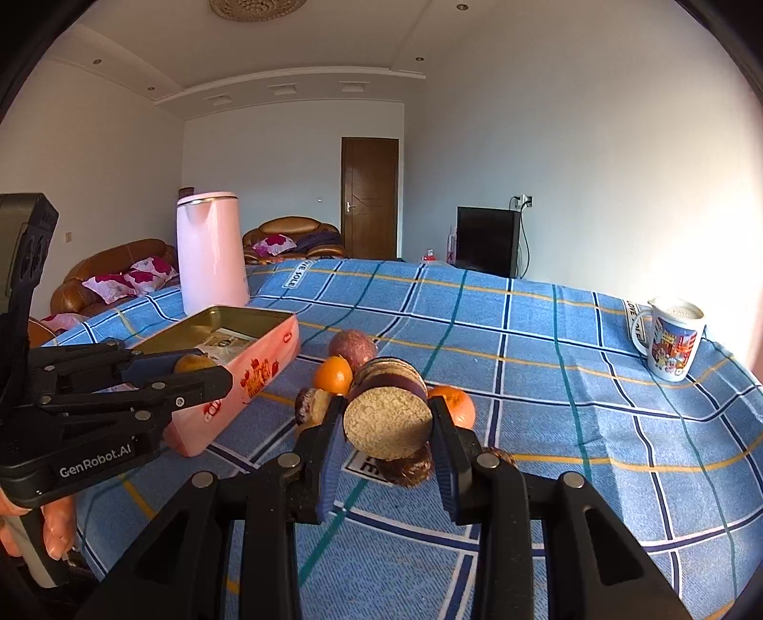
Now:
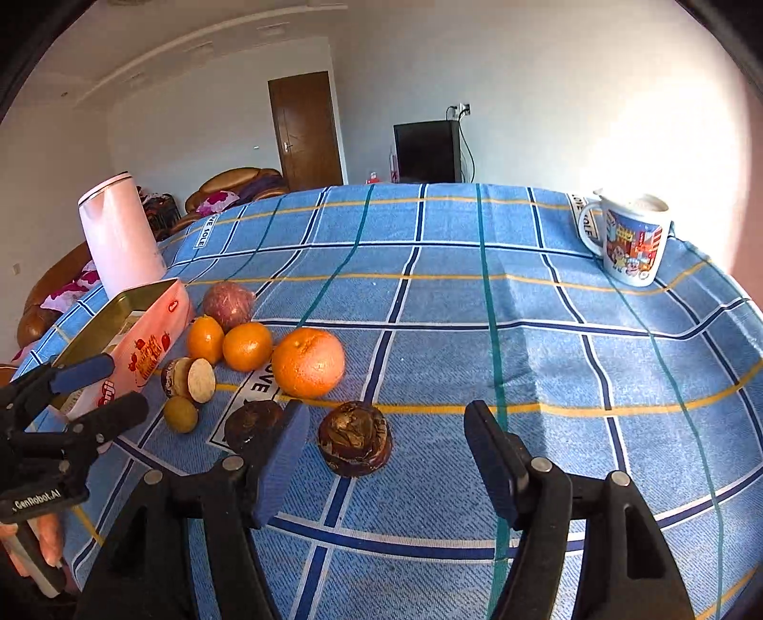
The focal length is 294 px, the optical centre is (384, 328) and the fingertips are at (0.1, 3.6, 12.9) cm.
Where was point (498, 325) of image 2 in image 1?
[576, 404]
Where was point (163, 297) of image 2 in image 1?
[280, 327]
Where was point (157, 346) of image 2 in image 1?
[267, 370]
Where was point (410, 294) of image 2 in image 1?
[507, 373]
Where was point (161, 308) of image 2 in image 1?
[278, 337]
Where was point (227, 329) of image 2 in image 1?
[353, 373]
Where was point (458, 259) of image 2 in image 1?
[539, 349]
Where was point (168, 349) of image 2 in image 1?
[275, 376]
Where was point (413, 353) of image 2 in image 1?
[519, 418]
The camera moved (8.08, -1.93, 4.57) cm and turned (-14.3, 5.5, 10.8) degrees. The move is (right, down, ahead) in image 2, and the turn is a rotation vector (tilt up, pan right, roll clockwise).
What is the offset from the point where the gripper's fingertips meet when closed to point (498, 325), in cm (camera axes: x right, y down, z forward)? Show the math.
In image 1: (576, 404)
Lens distortion: too large to triangulate
Depth by eye: about 21.0 cm
Right of the camera: about 8.5 cm
Down from the camera: about -0.2 cm
Offset = (right, down, depth) - fingertips = (8.5, -0.2, 21.0) - (0.1, 3.6, 12.9) = (8.4, -3.8, 8.1) cm
Between the fingers? no
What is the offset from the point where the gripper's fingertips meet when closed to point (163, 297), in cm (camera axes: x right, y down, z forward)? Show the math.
In image 1: (280, 327)
Lens distortion: too large to triangulate
Depth by eye: about 23.0 cm
Right of the camera: about -22.1 cm
Down from the camera: about -3.1 cm
Offset = (right, down, depth) - fingertips = (-22.1, -3.1, 23.0) - (0.1, 3.6, 12.9) = (-22.2, -6.7, 10.1) cm
Between the fingers? no
